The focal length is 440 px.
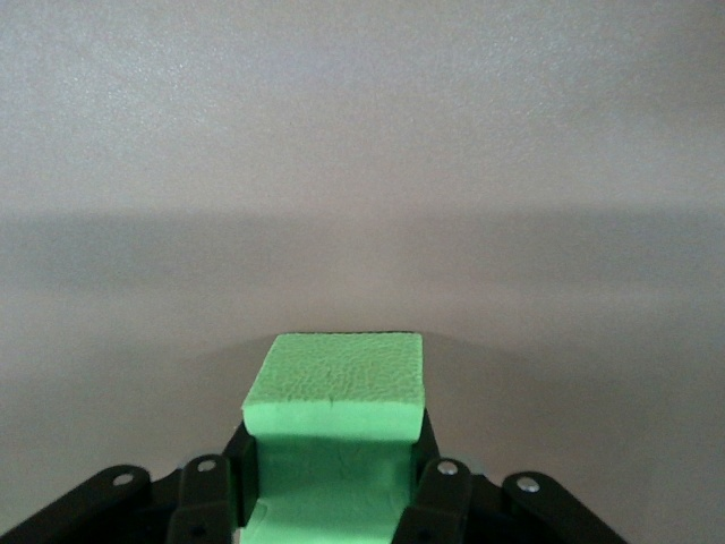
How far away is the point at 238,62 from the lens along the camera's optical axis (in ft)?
0.517

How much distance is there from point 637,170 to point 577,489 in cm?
14.4

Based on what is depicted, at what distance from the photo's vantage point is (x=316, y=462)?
13.2 cm

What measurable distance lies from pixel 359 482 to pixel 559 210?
4.82 inches

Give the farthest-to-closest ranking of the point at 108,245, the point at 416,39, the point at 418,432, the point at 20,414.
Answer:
the point at 20,414, the point at 108,245, the point at 416,39, the point at 418,432

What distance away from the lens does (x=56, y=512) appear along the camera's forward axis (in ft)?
0.310

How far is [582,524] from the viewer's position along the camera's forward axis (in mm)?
93

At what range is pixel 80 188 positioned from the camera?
17.1cm

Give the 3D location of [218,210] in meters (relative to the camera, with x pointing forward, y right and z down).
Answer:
(0.172, -0.058, -0.026)

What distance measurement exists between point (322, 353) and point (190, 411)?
0.079 m

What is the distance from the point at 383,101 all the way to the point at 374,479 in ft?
0.422

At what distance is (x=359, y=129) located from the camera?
0.163 m

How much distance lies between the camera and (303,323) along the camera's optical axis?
18.4 centimetres

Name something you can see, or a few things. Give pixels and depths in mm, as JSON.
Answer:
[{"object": "green block", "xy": [337, 391], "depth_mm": 133}]

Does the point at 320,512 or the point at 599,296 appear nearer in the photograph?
the point at 320,512

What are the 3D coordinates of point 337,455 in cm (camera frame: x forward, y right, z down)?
(13.1, -0.9, 5.3)

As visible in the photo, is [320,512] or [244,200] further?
[244,200]

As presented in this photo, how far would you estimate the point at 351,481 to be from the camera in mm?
132
